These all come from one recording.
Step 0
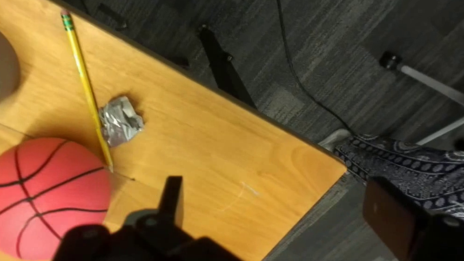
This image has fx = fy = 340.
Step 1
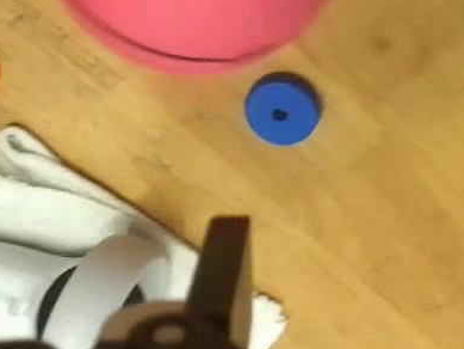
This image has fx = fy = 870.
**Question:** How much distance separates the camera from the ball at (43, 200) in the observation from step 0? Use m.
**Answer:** The distance between the lens and the ball at (43, 200) in the observation from step 0 is 0.296 m.

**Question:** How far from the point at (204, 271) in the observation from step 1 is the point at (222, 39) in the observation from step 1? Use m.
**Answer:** The point at (222, 39) in the observation from step 1 and the point at (204, 271) in the observation from step 1 sit about 0.189 m from each other.

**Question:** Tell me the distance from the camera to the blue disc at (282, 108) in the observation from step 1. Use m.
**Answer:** The camera sees the blue disc at (282, 108) in the observation from step 1 at a depth of 0.430 m.

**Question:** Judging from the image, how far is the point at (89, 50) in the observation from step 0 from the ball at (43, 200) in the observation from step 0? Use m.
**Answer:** The distance from the point at (89, 50) in the observation from step 0 to the ball at (43, 200) in the observation from step 0 is 0.145 m.

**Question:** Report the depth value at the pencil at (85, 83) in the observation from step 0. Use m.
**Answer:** The scene depth at the pencil at (85, 83) in the observation from step 0 is 0.331 m.

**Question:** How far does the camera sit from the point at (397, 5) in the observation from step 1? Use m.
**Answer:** The point at (397, 5) in the observation from step 1 has a depth from the camera of 0.395 m.

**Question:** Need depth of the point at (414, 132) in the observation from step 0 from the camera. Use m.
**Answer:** Seen from the camera, the point at (414, 132) in the observation from step 0 lies at a depth of 1.711 m.

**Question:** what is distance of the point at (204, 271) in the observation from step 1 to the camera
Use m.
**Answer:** The depth of the point at (204, 271) in the observation from step 1 is 0.138 m.

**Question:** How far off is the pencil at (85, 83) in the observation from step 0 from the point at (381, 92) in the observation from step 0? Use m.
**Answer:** Going straight from the point at (381, 92) in the observation from step 0 to the pencil at (85, 83) in the observation from step 0 covers 1.501 m.

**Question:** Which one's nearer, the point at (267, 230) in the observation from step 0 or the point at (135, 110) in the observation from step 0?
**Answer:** Between the point at (267, 230) in the observation from step 0 and the point at (135, 110) in the observation from step 0, the one closer to the camera is the point at (135, 110) in the observation from step 0.

